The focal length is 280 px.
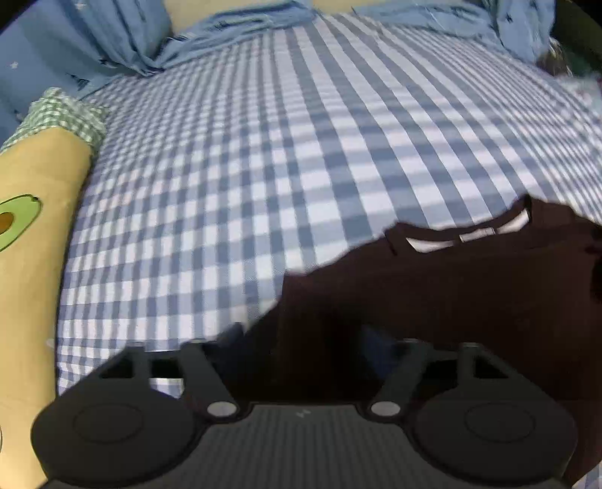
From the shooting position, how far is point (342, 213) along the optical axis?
296mm

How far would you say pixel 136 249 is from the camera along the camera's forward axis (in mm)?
313

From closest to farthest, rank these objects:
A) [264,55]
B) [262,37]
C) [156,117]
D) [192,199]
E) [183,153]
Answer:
[192,199] < [183,153] < [156,117] < [264,55] < [262,37]

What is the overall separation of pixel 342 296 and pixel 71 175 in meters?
0.495

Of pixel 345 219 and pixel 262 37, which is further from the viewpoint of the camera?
pixel 262 37

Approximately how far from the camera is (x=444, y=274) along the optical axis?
0.744ft

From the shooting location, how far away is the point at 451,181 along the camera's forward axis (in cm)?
30.1

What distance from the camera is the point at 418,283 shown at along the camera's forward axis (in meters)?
0.225

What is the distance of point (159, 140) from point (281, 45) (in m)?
0.410

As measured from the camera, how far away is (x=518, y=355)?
174mm

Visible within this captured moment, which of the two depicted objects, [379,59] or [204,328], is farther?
[379,59]

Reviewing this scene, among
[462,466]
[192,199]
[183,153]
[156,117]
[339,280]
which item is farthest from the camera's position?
[156,117]

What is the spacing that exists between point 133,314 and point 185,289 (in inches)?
2.94

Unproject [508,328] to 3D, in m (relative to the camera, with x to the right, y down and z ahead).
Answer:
(0.175, 0.059, 0.188)

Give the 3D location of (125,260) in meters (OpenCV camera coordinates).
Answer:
(-0.229, 0.001, 0.307)

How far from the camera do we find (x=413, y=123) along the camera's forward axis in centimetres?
35.6

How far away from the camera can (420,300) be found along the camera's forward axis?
0.709 ft

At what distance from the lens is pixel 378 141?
0.343m

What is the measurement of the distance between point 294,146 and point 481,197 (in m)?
0.250

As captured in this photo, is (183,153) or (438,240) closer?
(438,240)

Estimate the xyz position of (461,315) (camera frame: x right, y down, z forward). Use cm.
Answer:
(12.7, 4.5, 19.9)

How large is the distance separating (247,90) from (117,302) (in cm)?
42.5

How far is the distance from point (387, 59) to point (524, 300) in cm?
54.3
